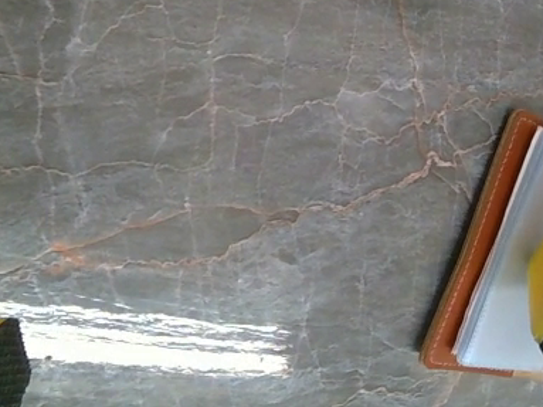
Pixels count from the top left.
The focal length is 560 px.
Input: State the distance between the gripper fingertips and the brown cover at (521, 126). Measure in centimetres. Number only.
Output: 15.1
